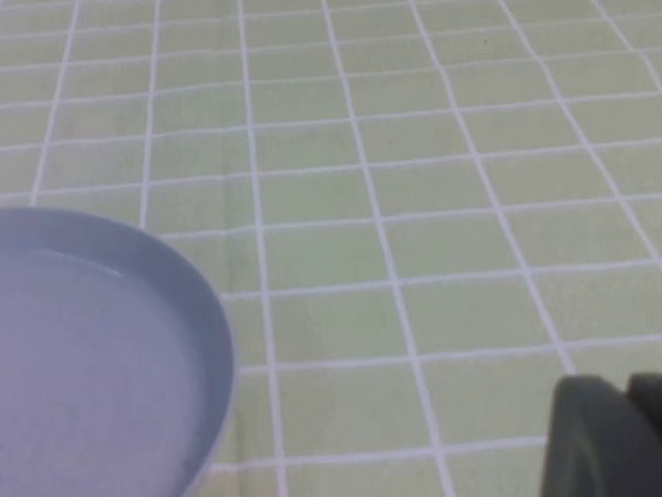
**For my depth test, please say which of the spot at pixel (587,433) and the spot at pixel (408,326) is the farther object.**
The spot at pixel (408,326).

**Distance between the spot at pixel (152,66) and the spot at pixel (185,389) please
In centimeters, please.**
24.9cm.

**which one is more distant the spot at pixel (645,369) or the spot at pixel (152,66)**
The spot at pixel (152,66).

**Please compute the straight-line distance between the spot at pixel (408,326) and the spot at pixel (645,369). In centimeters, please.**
8.3cm.

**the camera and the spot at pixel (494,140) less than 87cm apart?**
Yes.

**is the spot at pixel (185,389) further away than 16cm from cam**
Yes.

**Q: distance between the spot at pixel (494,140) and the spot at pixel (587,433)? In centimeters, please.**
36.1cm.

